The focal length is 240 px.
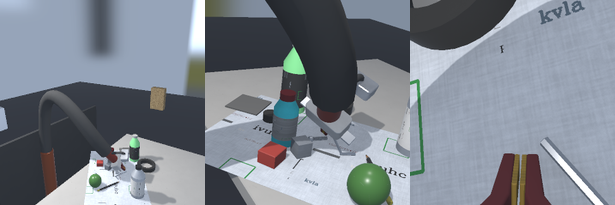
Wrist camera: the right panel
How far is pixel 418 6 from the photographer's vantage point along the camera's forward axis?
0.181 meters

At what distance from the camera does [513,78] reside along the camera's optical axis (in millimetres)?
138

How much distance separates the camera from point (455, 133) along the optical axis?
14.7 cm

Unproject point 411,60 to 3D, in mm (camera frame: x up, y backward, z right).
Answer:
(28, -173, -67)

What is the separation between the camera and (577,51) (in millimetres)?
125

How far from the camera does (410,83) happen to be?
0.169 meters

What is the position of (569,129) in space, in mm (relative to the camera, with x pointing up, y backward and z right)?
(-13, -119, 29)

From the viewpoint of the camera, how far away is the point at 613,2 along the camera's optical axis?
0.402 feet

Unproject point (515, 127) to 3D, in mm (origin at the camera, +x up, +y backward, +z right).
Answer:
(-14, -131, 2)

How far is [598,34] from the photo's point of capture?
0.122 m

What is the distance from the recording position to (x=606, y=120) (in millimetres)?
112

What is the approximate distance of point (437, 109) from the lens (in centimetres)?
15.6

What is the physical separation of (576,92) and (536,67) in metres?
0.027
